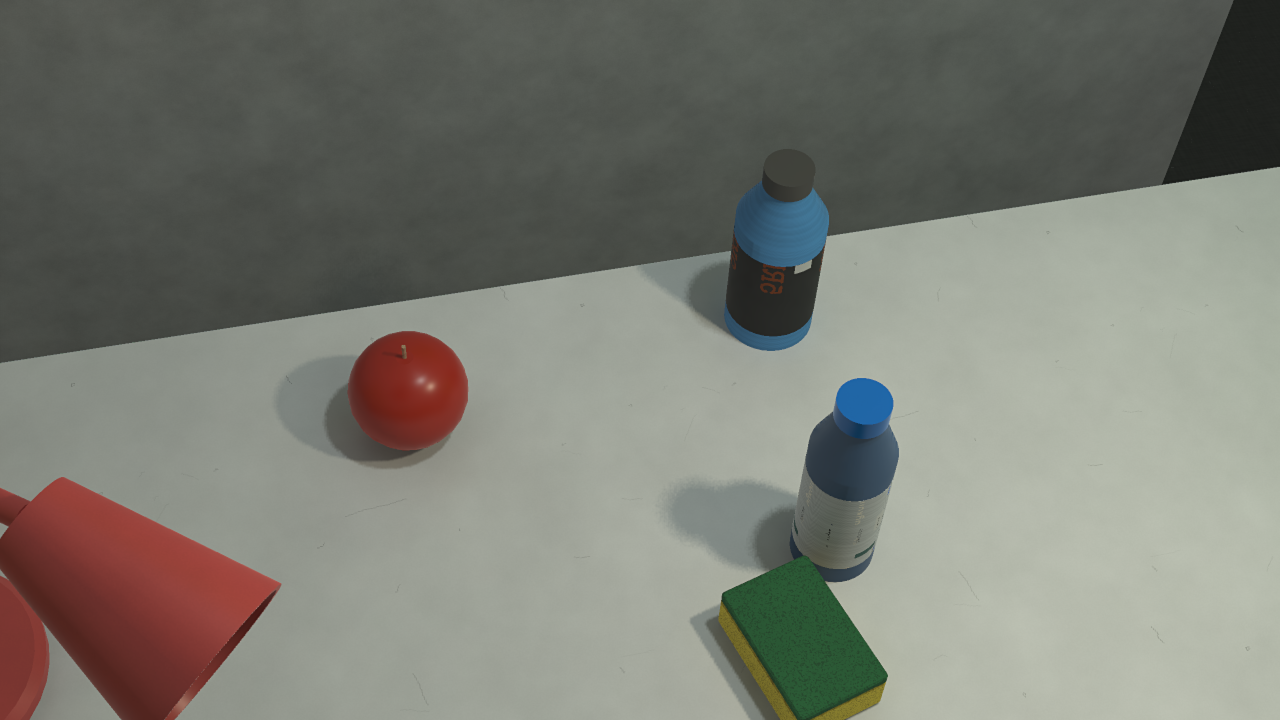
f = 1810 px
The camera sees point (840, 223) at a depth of 1768 millimeters.
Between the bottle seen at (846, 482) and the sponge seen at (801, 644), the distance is 94 millimeters.
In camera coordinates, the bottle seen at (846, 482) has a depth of 962 millimeters.
